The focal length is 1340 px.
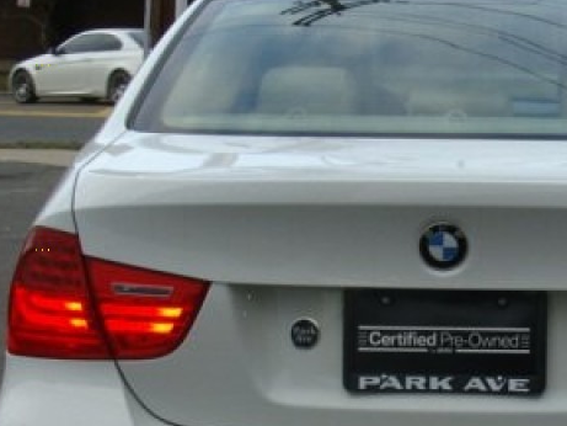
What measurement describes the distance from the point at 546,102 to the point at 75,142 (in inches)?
606

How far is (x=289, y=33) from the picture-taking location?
380 cm

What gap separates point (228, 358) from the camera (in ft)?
9.12

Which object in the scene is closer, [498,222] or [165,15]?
[498,222]

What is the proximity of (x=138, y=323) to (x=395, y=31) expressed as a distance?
1.31 meters

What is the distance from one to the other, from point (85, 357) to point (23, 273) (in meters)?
0.25

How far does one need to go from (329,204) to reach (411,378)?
39cm

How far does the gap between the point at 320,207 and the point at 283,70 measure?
99 cm

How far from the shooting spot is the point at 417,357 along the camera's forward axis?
8.96 ft

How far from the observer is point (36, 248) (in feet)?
9.73

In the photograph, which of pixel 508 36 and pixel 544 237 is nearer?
pixel 544 237

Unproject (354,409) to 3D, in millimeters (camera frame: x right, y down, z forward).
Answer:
(145, 401, 2731)

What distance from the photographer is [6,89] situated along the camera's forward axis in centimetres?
3424

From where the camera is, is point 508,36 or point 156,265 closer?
point 156,265

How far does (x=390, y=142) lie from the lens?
3.09 metres

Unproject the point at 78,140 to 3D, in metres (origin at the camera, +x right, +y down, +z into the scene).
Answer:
(-2.77, -0.97, 18.71)

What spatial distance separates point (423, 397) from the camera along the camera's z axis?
273cm

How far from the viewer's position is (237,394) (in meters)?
2.78

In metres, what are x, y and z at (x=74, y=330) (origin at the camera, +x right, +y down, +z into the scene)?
(-0.44, 0.25, 2.90)

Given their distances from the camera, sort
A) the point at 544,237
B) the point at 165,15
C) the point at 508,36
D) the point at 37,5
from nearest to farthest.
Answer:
the point at 544,237, the point at 508,36, the point at 165,15, the point at 37,5

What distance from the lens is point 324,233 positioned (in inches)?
107

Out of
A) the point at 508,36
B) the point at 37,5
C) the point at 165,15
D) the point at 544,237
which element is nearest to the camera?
the point at 544,237

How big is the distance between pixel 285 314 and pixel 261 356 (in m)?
0.10
